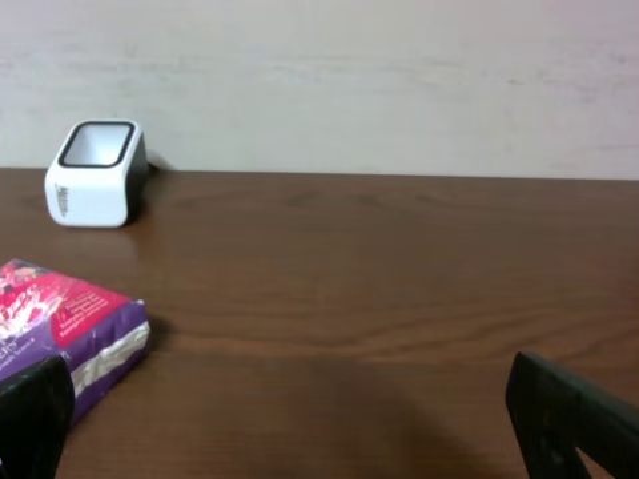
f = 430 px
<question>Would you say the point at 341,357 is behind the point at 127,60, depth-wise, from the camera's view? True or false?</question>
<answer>False.</answer>
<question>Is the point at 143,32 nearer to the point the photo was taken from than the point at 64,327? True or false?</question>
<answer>False.</answer>
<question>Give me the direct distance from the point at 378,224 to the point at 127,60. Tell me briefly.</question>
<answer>Between the point at 378,224 and the point at 127,60, the distance is 0.368 m.</answer>
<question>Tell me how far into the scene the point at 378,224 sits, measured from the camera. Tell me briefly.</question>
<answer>The point at 378,224 has a depth from the camera of 0.487 m.</answer>
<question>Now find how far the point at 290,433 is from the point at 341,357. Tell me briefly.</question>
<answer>The estimated distance from the point at 290,433 to the point at 341,357 is 0.072 m.</answer>
